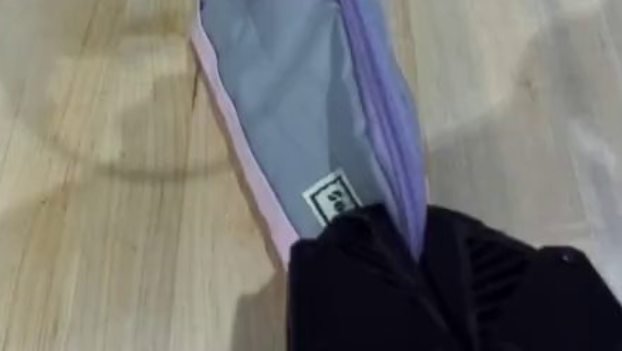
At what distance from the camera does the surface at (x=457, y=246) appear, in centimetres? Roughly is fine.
Roughly 17 cm.

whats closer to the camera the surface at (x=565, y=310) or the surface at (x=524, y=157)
The surface at (x=565, y=310).

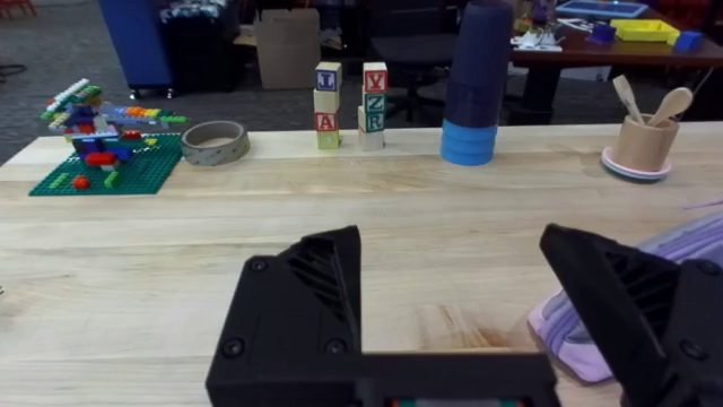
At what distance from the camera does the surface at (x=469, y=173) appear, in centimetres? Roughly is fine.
Roughly 55 cm.

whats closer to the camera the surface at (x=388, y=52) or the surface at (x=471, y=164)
The surface at (x=471, y=164).

